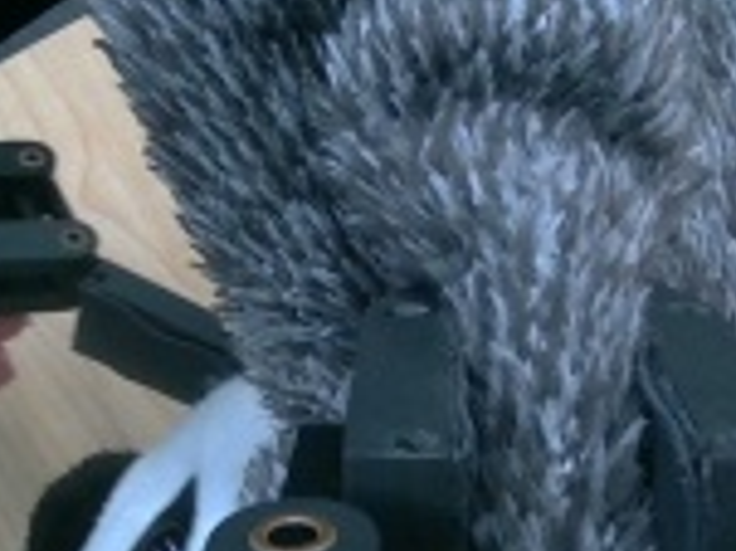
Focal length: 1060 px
**Question:** Depth reading at the point at <65, 168> (centimetres)?
**Answer:** About 37.8 cm.

**Question:** How far is it from the point at <363, 280> over to the shaggy cloth at pixel <392, 41> (centimetres)?
**Answer:** About 2.3 cm.

**Question:** Tell me how far it is between the point at <431, 51> and the point at <670, 548>. Answer in centimetres.
**Answer:** About 5.0 cm.

**Question:** What's the depth to the point at <670, 548> (centimetres)?
**Answer:** About 7.9 cm.

**Question:** How far is the shaggy cloth at pixel <392, 41> from me, looking through this camera (centimetres)?
**Answer:** About 10.2 cm.

**Question:** Need depth of the point at <387, 109> from the camera. Answer in centimetres.
**Answer:** About 10.1 cm.

